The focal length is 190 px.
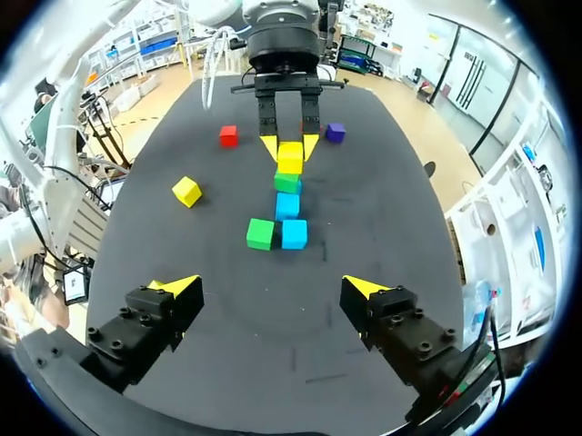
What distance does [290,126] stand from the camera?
0.395 metres

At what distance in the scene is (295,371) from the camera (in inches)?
6.83

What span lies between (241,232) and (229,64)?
2931 mm

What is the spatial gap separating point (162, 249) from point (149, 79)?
3391 mm

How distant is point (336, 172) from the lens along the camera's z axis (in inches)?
13.19

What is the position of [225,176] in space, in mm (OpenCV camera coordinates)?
(-90, -59, 313)

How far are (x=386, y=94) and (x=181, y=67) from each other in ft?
12.498

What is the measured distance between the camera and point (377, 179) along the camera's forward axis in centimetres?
33.5

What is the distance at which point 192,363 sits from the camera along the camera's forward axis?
16.7 centimetres

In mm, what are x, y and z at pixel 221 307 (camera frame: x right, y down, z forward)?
(-71, 121, 212)

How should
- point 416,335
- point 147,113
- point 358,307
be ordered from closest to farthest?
point 416,335 < point 358,307 < point 147,113

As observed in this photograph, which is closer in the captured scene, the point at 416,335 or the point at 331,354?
the point at 416,335

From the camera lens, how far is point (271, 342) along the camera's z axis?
193mm

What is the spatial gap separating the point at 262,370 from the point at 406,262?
0.265 meters

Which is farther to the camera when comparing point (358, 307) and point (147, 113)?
point (147, 113)

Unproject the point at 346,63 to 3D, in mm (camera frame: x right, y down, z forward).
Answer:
(1331, -2882, 2731)

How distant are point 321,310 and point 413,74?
5018 millimetres

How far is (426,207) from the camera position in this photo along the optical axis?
0.311m

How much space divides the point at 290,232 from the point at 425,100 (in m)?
4.447

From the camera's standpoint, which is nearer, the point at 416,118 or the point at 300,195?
the point at 300,195

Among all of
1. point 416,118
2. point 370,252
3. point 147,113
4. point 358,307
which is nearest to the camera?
point 358,307

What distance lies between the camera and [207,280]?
228 mm

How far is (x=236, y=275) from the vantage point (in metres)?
0.234
